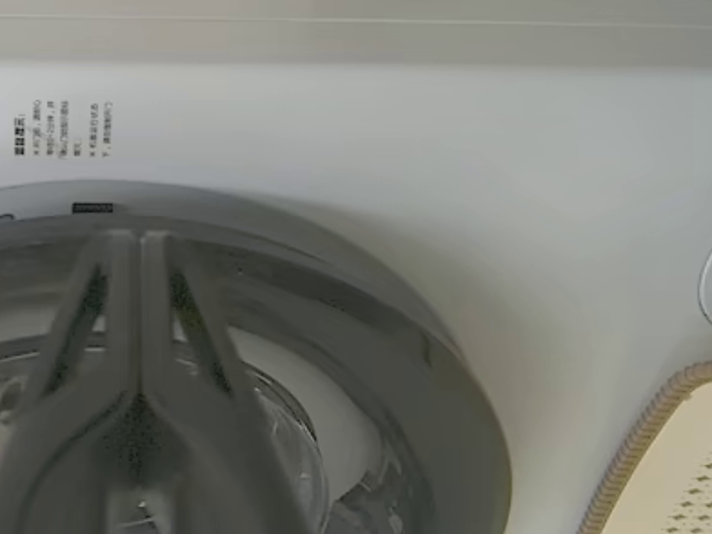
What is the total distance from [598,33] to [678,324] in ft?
0.60

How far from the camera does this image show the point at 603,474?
2.122 feet

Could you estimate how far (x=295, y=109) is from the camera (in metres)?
0.40

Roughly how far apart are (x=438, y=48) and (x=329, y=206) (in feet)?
0.30

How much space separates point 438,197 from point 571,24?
0.11 m

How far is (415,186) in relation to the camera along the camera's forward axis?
44.9 centimetres

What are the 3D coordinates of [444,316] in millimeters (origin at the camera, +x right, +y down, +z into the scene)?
(44, 26, 514)

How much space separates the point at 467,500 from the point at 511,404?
0.199ft

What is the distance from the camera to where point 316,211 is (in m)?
0.44

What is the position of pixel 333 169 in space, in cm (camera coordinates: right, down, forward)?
(-1.0, -4.5, 42.9)

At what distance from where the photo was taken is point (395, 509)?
562 millimetres

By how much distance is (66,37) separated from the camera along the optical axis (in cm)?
36.5

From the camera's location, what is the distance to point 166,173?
402mm

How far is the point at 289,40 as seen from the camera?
0.40 metres

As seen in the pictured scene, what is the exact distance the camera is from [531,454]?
24.14 inches

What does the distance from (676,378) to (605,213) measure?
0.14m

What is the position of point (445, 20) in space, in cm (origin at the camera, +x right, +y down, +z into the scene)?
(4.3, -11.6, 43.4)
